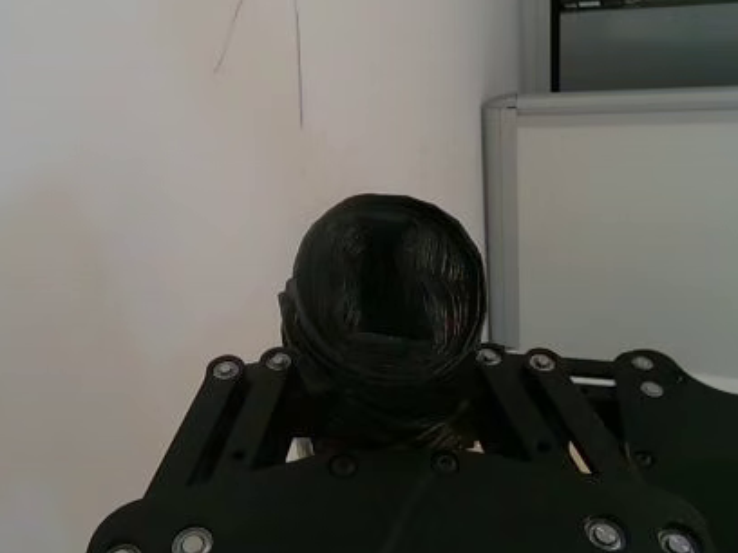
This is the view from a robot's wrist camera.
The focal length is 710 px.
Input: How far does pixel (588, 335) lie from the point of view of this shot, in m? Roughly is fine. Answer in JSON.
Output: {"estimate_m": 0.90}
Input: Which is the more distant of pixel (270, 84) and pixel (590, 450)? Answer in JSON.
Output: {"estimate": "pixel (270, 84)"}
Input: Which has more distance from the camera: pixel (715, 65) or pixel (246, 82)? Answer in JSON.
Output: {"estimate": "pixel (715, 65)"}
Input: From this vantage point, how far off is pixel (666, 158), in m? Roughly is fine. Answer in JSON.
Output: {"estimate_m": 0.81}
Input: Depth to pixel (521, 306), please. (Unit: m) Roughly is fine. Answer in JSON.
Output: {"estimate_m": 0.91}
Input: Estimate the distance that separates pixel (666, 158) and pixel (270, 84). (Unit: m) Roughly is fine. Answer in JSON.
Output: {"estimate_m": 0.62}
